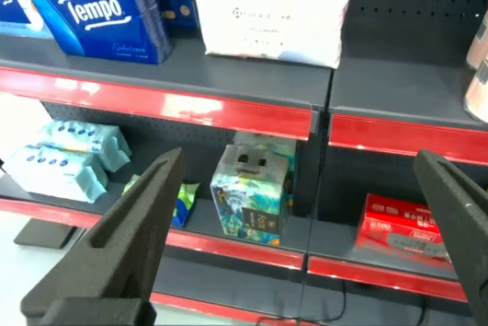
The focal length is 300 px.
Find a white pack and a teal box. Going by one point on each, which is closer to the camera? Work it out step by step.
White pack: at (286, 30), depth ≈ 39.6 cm
Teal box: at (252, 169), depth ≈ 57.5 cm
Compare the depths: 39.6 < 57.5
Closer to the camera: white pack
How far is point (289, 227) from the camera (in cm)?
71.7
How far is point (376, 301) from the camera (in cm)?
96.6
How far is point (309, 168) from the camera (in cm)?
81.8
